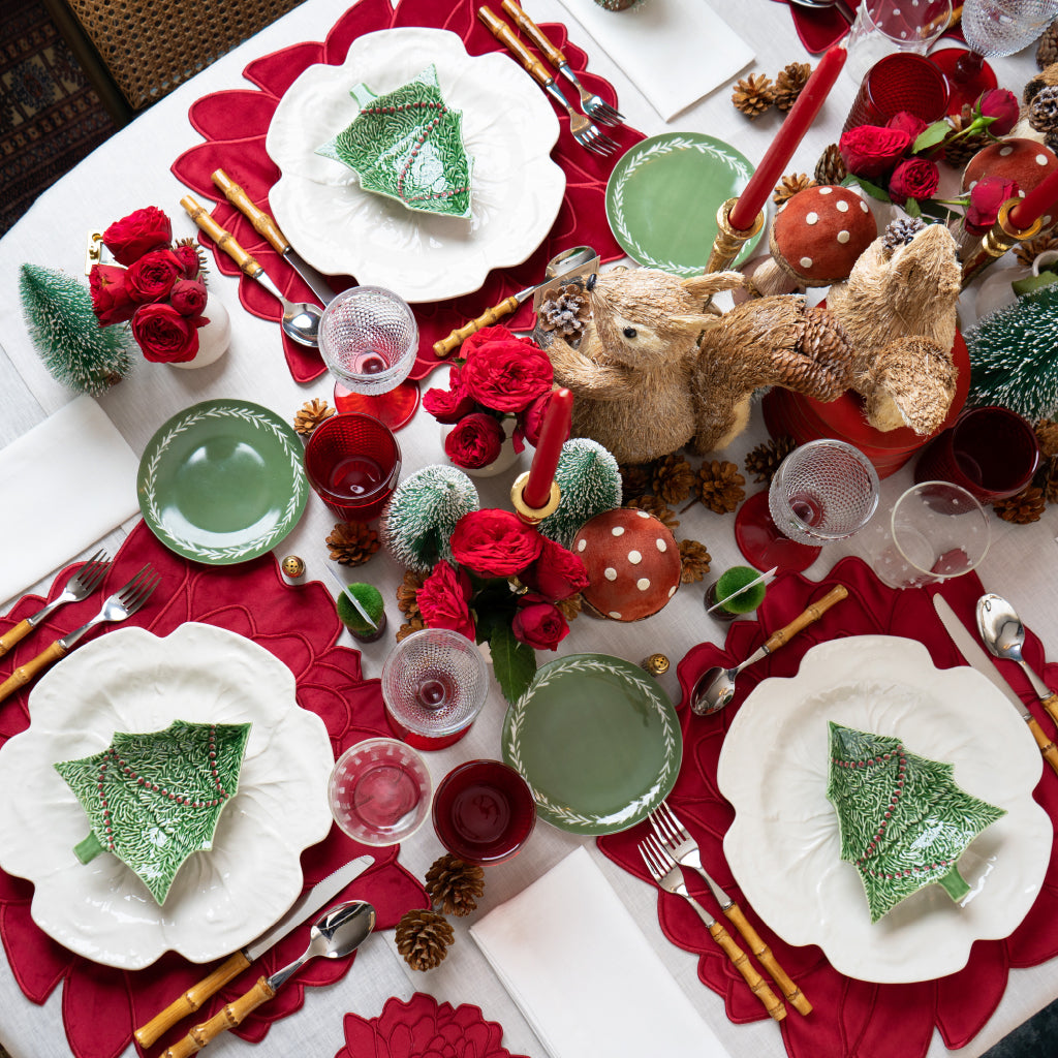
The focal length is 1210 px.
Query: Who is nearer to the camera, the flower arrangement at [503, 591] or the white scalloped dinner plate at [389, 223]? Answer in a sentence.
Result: The flower arrangement is the nearer one.
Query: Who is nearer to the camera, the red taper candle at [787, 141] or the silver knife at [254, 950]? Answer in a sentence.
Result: The red taper candle is the nearer one.
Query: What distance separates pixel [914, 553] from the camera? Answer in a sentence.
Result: That's 1.083 meters.
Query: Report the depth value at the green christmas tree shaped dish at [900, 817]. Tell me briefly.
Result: Close to 1.000 meters.
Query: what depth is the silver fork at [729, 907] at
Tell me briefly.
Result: About 1.007 meters from the camera.
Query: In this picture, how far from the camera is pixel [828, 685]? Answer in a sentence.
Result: That's 1.049 meters.
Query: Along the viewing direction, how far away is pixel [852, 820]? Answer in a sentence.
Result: Its depth is about 1.003 meters.
